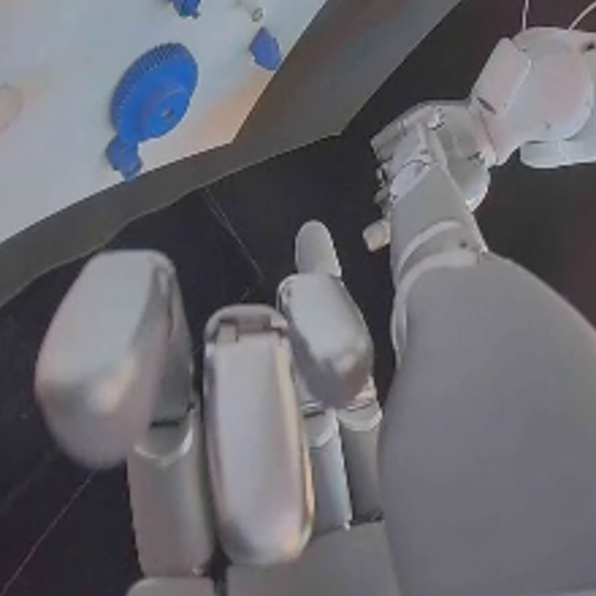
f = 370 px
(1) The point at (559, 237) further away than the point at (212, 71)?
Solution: yes
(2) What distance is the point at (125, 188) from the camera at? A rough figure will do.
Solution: approx. 297 mm
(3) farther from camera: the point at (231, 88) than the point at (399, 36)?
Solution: no
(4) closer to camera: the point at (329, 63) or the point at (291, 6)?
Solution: the point at (291, 6)
